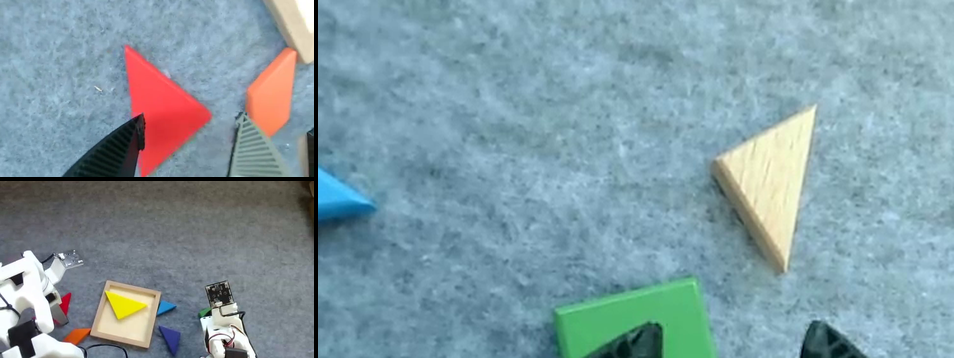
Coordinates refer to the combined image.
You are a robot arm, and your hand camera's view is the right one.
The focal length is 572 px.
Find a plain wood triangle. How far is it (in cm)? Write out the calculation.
Location: (772, 181)
Edges: (712, 172), (801, 189)
Size in pixels = sqrt((801 - 712)^2 + (189 - 172)^2) = 91 px
Actual size ≈ 2.4 cm
Depth = focal length * actual size / size in pixels = 572 * 2.4 / 91 = 15.1 cm
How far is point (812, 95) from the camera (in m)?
0.169
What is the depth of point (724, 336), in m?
0.149
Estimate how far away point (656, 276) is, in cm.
14.8
